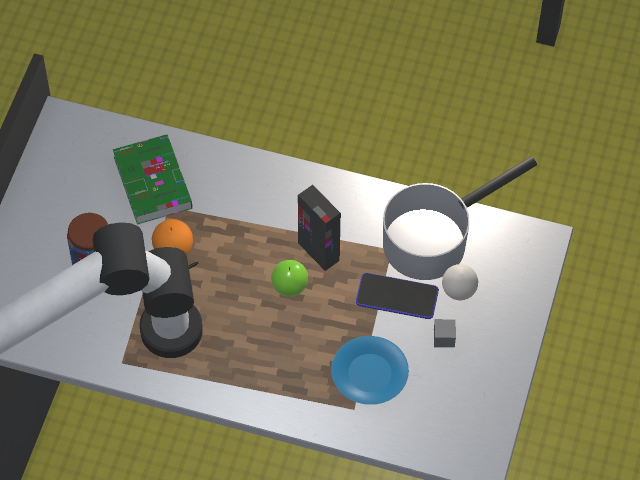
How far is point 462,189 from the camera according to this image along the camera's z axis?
5.396m

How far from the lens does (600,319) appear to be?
17.074ft

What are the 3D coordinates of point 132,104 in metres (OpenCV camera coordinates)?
(-0.491, -0.355, 5.525)

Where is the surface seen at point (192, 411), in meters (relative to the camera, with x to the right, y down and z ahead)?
(-0.243, 0.327, 4.031)

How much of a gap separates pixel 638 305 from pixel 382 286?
125.6cm

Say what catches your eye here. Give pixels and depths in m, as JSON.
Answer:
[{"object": "phone", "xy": [397, 295], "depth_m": 4.152}, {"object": "plate", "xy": [370, 370], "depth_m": 4.071}]

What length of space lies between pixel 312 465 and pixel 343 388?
99.2 cm

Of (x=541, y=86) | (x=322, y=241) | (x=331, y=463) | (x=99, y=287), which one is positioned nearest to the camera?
(x=99, y=287)

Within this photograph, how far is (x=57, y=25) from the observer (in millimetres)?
5655

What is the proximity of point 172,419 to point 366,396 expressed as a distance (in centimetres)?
112.2

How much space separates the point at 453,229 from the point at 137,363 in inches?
27.17

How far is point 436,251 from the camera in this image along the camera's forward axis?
4.208 meters

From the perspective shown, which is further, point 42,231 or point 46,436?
point 46,436

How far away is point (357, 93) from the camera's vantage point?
18.198 feet

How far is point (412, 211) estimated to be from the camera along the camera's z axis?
4256mm

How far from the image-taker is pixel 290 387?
4.056m

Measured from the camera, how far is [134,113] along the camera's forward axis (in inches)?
216.95

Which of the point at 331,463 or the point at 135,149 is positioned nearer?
the point at 135,149
